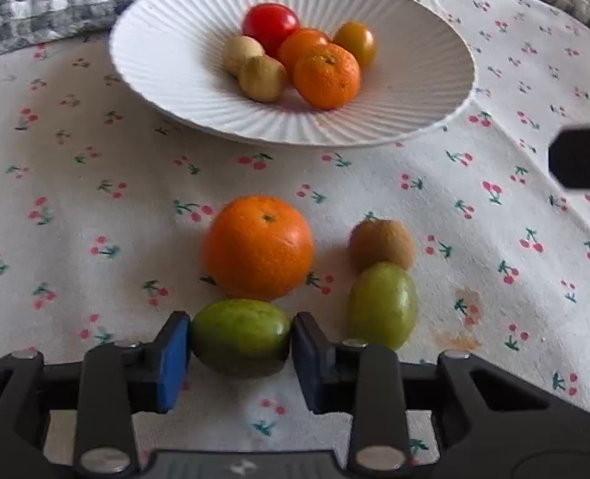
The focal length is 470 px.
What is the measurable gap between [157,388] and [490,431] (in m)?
0.069

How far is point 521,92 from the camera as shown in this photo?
317 mm

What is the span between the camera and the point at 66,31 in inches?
11.45

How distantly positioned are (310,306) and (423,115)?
112 mm

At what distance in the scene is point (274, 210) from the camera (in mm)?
180

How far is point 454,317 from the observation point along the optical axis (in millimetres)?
195

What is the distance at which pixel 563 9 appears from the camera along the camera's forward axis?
1.273 feet

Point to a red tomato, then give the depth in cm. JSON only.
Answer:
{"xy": [271, 22], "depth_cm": 27.4}

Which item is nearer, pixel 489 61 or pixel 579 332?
pixel 579 332

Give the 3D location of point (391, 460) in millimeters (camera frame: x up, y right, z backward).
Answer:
(-33, 15, -64)

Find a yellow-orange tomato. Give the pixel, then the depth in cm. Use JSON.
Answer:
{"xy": [355, 43], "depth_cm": 27.1}

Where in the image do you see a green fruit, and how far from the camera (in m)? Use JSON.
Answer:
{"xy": [240, 336], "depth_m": 0.139}

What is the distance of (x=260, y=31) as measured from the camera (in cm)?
27.6

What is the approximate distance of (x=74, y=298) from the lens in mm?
179

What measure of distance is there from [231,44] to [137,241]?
0.142m

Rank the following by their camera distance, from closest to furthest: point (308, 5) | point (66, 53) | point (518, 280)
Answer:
1. point (518, 280)
2. point (66, 53)
3. point (308, 5)

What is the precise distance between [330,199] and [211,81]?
0.337ft

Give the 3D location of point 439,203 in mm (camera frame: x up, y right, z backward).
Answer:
(18, 75, -235)

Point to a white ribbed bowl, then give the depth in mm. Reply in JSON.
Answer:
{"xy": [186, 80], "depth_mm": 248}

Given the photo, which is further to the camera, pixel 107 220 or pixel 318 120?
pixel 318 120

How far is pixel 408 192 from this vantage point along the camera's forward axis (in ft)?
0.784

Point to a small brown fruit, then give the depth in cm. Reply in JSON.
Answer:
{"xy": [382, 243], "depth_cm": 19.3}

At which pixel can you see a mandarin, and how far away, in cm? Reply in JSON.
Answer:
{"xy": [327, 75], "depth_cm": 24.1}
